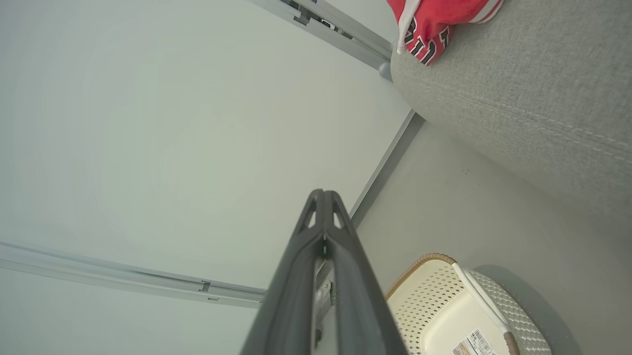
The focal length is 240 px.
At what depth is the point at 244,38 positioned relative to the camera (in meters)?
0.598

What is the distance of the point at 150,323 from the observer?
0.759 m

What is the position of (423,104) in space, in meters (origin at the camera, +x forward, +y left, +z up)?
(0.355, -0.159, 0.107)

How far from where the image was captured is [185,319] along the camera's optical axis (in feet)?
2.507

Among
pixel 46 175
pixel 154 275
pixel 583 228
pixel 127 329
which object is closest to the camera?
pixel 583 228

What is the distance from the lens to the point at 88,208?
74.2cm

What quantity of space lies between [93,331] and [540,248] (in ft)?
4.078

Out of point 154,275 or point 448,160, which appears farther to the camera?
point 154,275

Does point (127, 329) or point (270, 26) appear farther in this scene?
point (127, 329)

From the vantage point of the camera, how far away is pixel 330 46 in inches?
24.96

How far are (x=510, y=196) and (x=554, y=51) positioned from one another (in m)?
0.408

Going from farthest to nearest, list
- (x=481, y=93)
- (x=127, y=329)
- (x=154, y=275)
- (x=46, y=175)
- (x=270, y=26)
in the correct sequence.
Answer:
(x=154, y=275) → (x=127, y=329) → (x=46, y=175) → (x=270, y=26) → (x=481, y=93)

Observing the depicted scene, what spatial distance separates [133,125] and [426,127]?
2.825 feet

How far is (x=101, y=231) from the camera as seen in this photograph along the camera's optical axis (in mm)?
788

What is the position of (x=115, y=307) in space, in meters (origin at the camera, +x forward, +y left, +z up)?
(0.740, 0.636, -0.413)

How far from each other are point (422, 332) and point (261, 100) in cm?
69.2

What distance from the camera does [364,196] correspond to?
87.4cm

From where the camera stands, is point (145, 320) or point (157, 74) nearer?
point (157, 74)

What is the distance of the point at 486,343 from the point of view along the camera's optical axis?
425mm

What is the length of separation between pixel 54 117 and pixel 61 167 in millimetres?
153

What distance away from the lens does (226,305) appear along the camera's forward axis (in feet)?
2.818

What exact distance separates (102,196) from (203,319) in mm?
504

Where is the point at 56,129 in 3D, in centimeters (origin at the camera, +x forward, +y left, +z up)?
(62.3, 70.7, 13.1)
